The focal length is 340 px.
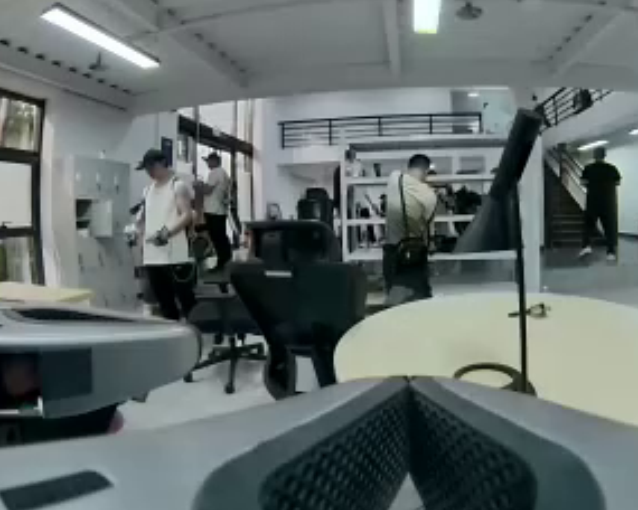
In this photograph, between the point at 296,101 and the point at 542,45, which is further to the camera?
the point at 296,101

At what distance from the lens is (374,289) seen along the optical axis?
3912mm

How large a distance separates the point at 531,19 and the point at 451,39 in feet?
2.91

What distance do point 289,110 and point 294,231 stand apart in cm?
593.3

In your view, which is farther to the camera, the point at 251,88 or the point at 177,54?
the point at 251,88

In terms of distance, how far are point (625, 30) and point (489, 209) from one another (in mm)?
3731

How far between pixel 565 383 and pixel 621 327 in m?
0.41

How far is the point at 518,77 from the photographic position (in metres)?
3.28

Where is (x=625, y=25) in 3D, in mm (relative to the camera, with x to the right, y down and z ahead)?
(2859, -2221, 1956)

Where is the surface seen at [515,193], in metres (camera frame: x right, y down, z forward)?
(0.324, -0.099, 0.493)

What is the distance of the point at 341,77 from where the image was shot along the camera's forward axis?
393.7cm

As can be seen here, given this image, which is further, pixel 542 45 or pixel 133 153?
pixel 133 153

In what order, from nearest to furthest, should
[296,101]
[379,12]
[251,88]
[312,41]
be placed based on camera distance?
[379,12]
[312,41]
[251,88]
[296,101]

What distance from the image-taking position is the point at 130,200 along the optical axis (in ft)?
15.01

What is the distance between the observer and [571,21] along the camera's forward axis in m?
2.18

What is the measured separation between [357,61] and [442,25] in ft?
4.06

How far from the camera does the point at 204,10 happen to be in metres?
2.66

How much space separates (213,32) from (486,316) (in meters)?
3.59

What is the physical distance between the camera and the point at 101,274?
13.472ft

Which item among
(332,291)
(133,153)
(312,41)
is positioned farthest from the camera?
(133,153)

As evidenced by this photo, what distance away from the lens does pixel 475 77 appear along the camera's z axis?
3465mm

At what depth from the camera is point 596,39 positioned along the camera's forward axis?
6.861ft

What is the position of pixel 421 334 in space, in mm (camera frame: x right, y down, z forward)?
(309, 252, 1017)
